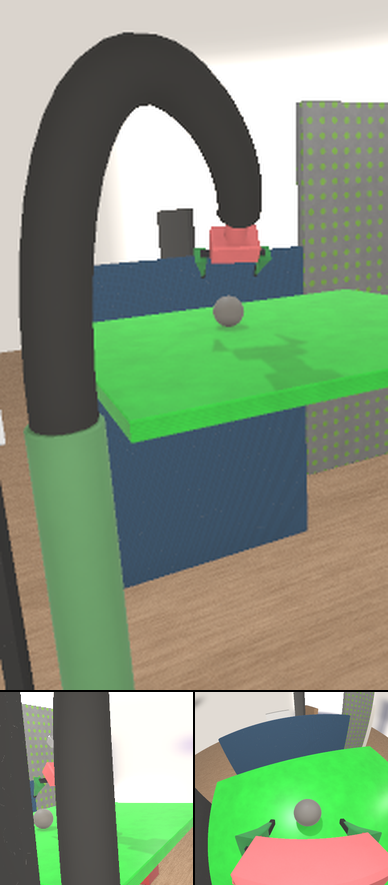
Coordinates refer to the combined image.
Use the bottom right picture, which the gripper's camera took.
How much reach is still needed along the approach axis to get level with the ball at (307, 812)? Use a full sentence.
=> Counting only the direction the gripper points, the ball at (307, 812) is ahead of the jaw tips by 64 millimetres.
